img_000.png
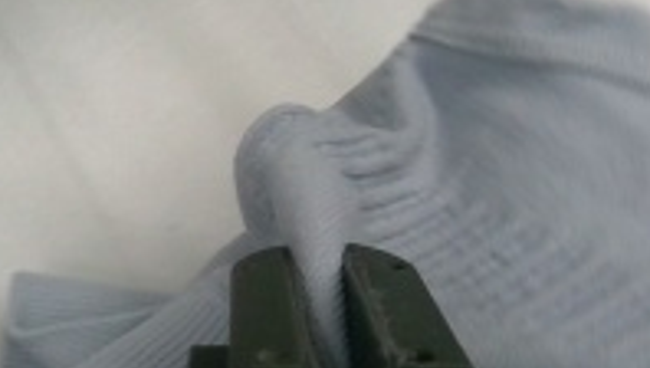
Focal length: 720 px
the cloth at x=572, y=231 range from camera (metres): 0.17
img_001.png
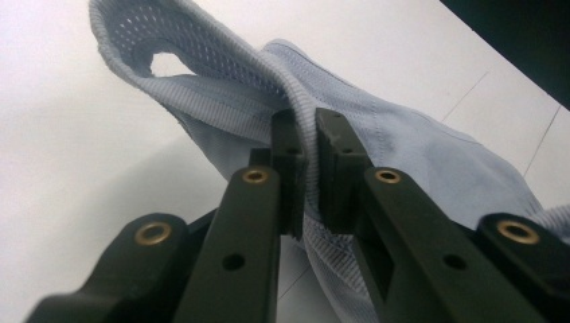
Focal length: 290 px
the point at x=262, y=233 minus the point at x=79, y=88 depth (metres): -0.12
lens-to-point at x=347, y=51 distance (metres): 0.29
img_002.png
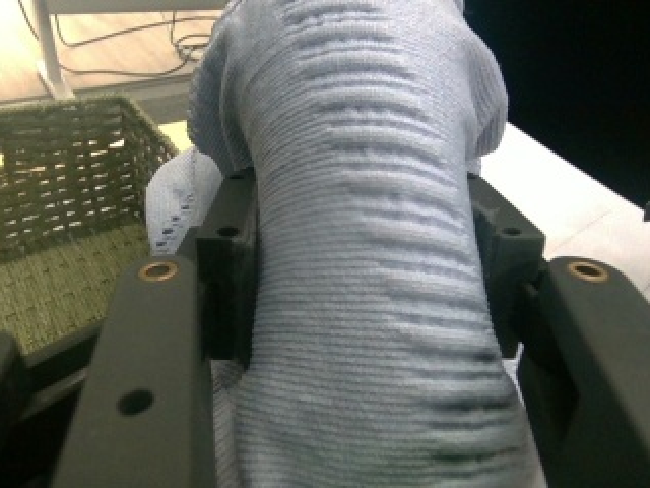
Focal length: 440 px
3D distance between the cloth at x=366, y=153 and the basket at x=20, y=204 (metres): 0.34
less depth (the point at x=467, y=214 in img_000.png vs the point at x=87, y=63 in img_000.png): point at x=467, y=214 in img_000.png
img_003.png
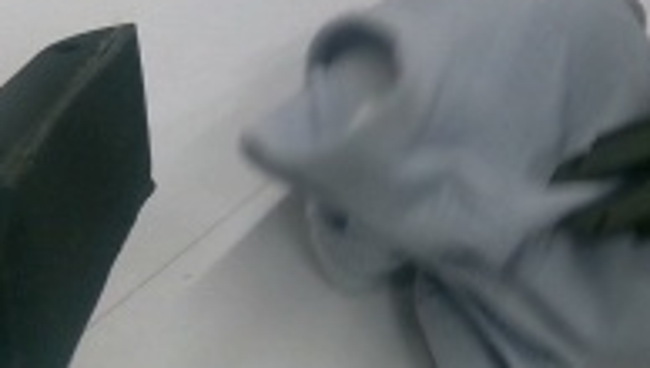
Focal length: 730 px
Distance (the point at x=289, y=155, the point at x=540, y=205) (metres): 0.08
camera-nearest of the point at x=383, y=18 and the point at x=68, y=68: point at x=68, y=68
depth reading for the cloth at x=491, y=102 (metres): 0.22
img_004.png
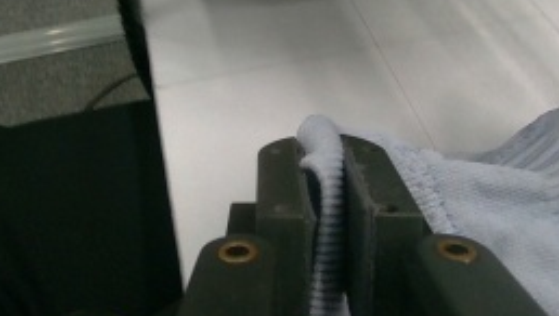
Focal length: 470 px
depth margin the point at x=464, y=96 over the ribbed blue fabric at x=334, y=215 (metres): 0.12
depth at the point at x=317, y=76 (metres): 0.22
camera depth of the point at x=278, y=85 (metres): 0.21
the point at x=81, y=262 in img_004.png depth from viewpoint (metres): 0.24
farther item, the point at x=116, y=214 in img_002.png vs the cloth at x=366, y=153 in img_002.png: point at x=116, y=214 in img_002.png
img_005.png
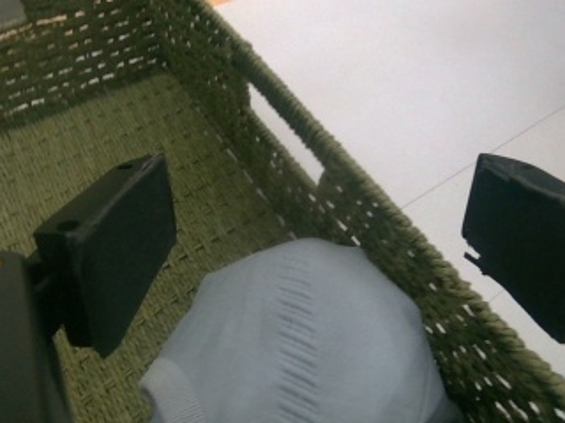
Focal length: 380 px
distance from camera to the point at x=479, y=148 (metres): 0.34
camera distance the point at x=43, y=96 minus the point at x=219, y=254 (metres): 0.05
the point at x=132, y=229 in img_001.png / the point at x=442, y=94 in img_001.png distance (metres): 0.32
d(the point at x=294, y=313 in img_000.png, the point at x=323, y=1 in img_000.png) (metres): 0.19
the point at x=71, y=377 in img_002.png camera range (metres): 0.07
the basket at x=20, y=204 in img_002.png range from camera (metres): 0.33
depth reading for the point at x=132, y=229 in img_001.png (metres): 0.06
